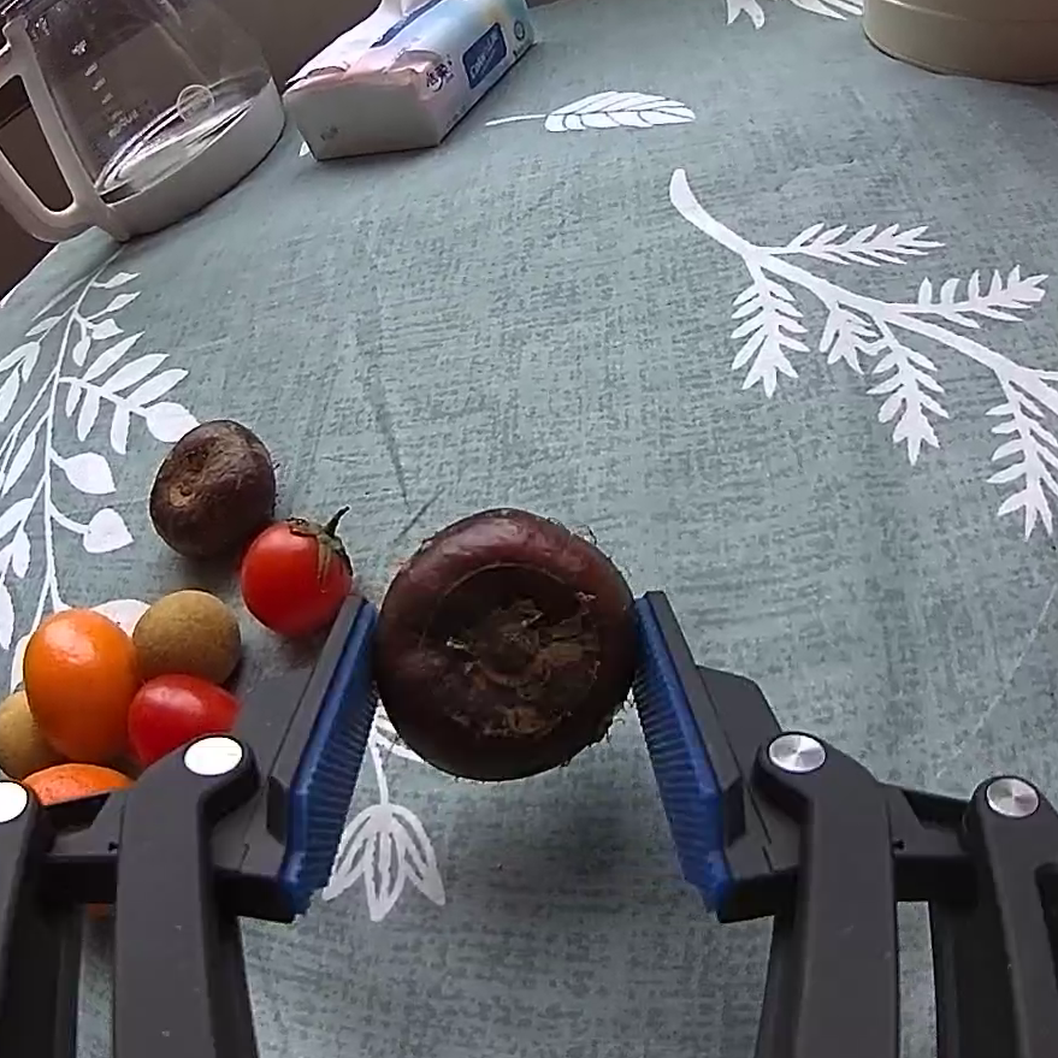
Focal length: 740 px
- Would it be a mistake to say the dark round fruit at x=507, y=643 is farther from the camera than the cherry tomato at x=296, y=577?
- Yes.
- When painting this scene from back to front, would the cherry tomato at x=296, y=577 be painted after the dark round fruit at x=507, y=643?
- No.
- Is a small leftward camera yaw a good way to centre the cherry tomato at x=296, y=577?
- Yes.
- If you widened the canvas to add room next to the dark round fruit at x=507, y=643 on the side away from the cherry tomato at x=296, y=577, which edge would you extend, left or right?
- Right.
